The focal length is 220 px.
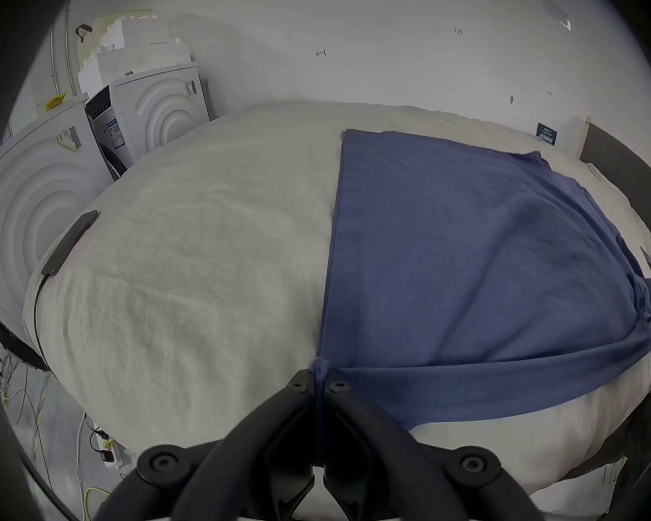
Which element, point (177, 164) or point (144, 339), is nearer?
point (144, 339)

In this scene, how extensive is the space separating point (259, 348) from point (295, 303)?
0.126 ft

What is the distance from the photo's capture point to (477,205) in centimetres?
21.5

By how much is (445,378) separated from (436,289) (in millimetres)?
65

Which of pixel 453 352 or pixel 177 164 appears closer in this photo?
pixel 453 352

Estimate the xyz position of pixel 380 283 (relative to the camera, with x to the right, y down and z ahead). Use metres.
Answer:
(0.039, 0.016, 0.157)

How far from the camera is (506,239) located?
182mm

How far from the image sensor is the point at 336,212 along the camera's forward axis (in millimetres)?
210

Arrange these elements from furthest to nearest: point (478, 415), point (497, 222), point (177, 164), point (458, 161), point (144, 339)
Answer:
1. point (177, 164)
2. point (458, 161)
3. point (497, 222)
4. point (144, 339)
5. point (478, 415)

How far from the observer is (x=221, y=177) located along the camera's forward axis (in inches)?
11.21

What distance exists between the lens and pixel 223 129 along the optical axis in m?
0.52

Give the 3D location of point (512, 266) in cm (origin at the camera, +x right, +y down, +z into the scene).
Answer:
(17.5, 0.2, 16.2)

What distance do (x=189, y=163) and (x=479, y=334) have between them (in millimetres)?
488

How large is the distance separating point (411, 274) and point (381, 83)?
1096 millimetres

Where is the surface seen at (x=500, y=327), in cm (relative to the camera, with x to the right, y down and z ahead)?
(13.0, 4.7, 12.7)

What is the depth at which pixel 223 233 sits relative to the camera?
0.20m

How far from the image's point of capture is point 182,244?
0.19m

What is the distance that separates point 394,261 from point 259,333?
0.11 m

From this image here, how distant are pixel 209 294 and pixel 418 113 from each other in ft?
2.81

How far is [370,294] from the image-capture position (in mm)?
151

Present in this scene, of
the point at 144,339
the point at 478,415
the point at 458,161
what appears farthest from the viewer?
the point at 458,161

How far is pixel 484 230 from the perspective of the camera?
0.19m

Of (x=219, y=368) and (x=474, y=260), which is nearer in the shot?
(x=219, y=368)
